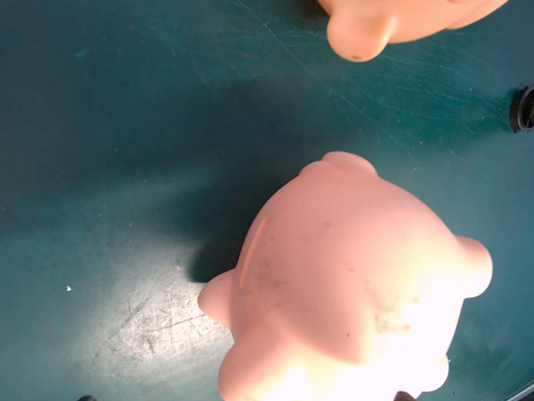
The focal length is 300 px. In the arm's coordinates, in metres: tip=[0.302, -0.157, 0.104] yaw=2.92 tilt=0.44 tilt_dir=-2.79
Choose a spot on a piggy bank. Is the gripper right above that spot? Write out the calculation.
Piggy bank: pixel (337, 302)
Spot straight below the gripper: (202, 303)
Gap right in the picture ≈ 0.034 m
Gap up in the picture ≈ 0.021 m
Picture right, in the arm's axes = (cos(yaw), sin(yaw)) = (cos(2.92), sin(2.92)) = (-0.976, 0.220)
Picture up, in the arm's axes = (-sin(yaw), cos(yaw)) = (-0.220, -0.976)
Move = gap right × picture right + gap up × picture up = 0.034 × (-0.976, 0.220) + 0.021 × (-0.220, -0.976) = (-0.038, -0.013) m
Target = tip + move = (0.302, -0.157) + (-0.038, -0.013) = (0.264, -0.170) m
Length of the move = √((-0.038)² + (-0.013)²) = 0.040 m
Lined up (within 0.02 m)? 0.040 ≥ 0.02, so no
